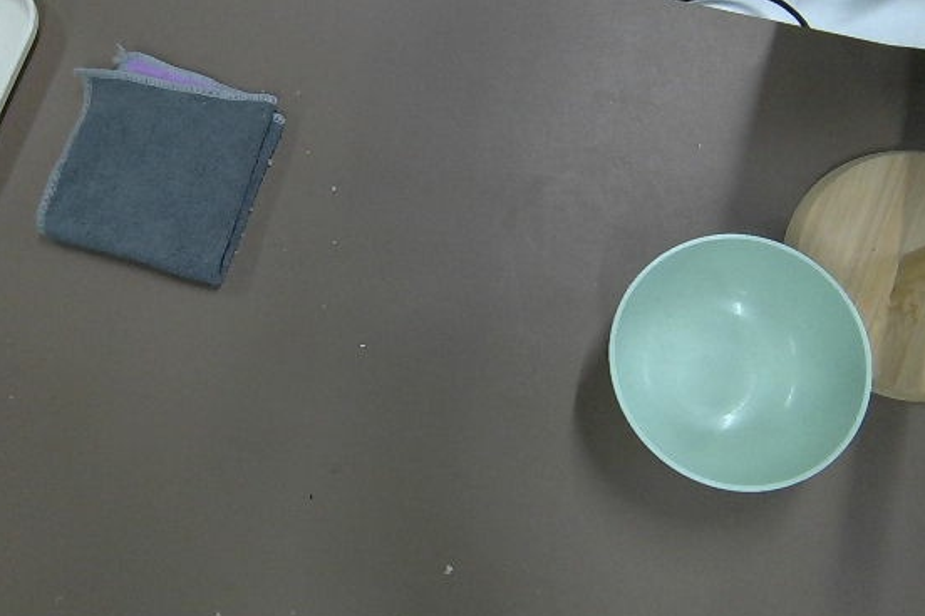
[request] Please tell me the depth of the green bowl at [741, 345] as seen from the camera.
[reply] Estimated at 443 millimeters.
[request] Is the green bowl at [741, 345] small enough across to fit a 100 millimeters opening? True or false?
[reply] false
